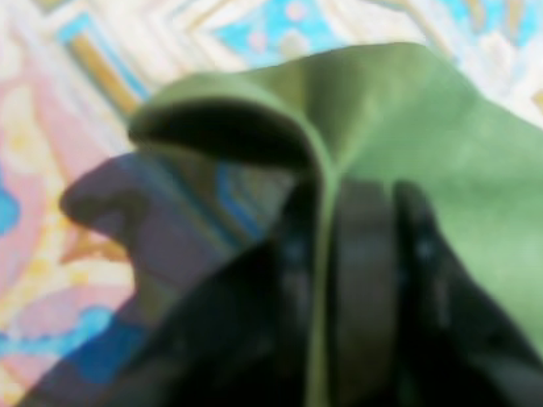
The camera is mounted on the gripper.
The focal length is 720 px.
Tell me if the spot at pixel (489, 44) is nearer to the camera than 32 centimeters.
Yes.
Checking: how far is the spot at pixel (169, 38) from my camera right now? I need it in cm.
Roughly 15.5 centimeters.
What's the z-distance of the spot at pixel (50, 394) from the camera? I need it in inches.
Around 5.0 inches.
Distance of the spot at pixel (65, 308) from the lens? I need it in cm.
The depth is 13.2 centimeters.
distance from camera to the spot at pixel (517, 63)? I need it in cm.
19.6 centimeters, roughly.
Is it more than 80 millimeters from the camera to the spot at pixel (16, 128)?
Yes.
